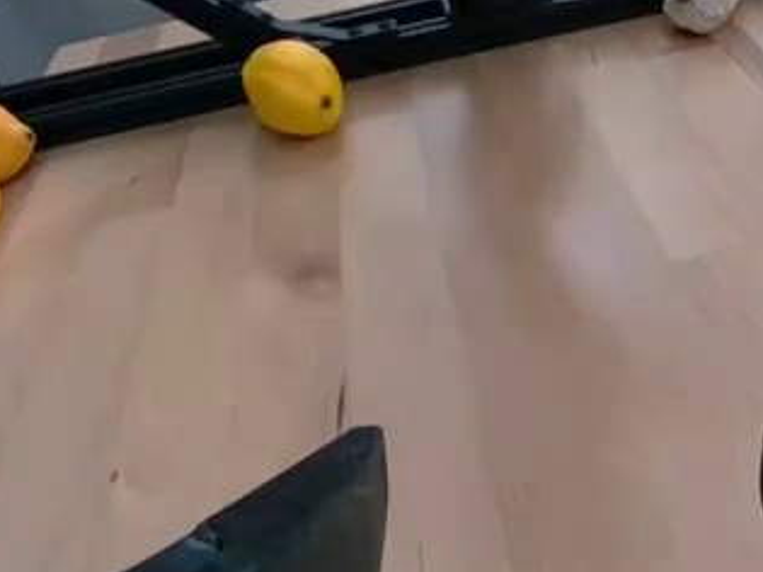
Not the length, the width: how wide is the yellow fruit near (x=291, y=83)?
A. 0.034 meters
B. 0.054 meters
B
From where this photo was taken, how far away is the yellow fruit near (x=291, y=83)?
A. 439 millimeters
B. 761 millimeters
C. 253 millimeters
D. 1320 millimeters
A
